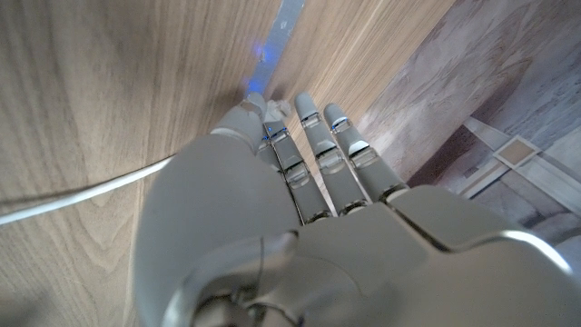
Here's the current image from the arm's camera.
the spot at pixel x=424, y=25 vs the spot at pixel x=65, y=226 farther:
spot at pixel x=424, y=25
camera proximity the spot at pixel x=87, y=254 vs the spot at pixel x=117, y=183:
spot at pixel x=117, y=183
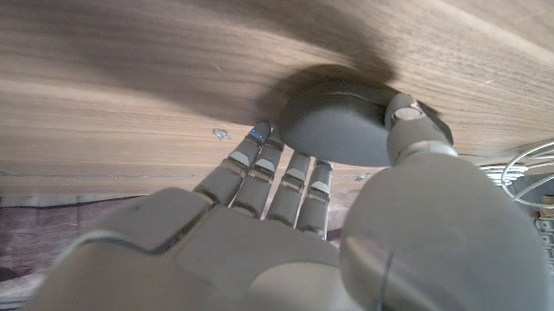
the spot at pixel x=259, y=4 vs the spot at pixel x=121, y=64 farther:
spot at pixel x=121, y=64
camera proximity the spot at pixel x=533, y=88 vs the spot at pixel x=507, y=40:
spot at pixel x=507, y=40
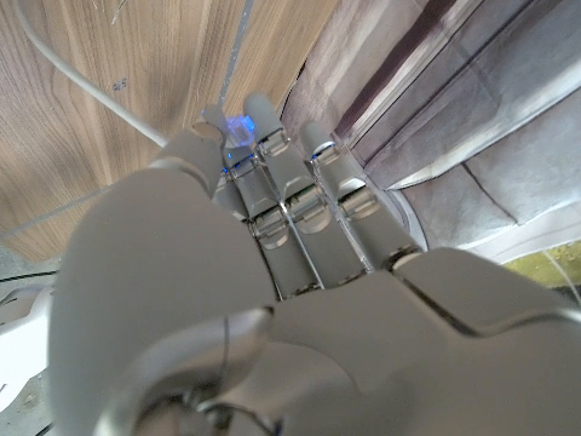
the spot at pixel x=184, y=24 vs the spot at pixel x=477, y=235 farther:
spot at pixel x=477, y=235
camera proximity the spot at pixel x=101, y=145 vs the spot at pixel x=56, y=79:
spot at pixel x=56, y=79
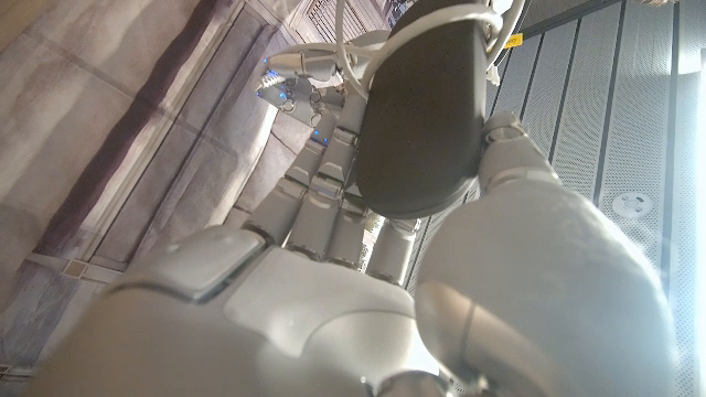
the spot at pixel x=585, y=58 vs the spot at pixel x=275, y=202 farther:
spot at pixel x=585, y=58
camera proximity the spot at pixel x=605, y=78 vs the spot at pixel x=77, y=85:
spot at pixel x=77, y=85
